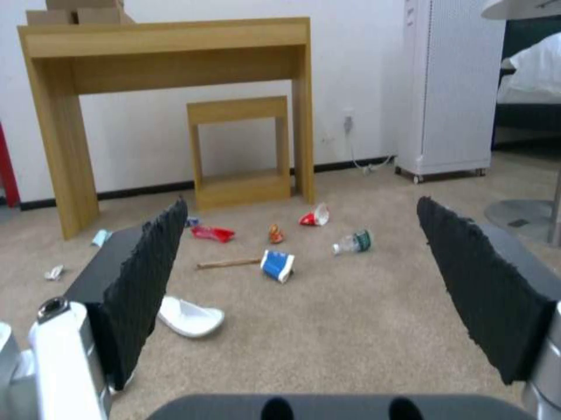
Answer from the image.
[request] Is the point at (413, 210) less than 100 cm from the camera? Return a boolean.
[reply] False
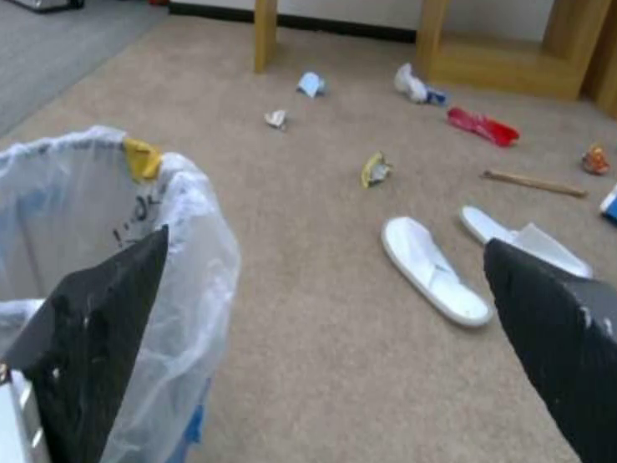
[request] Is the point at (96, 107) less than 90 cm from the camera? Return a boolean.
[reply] False
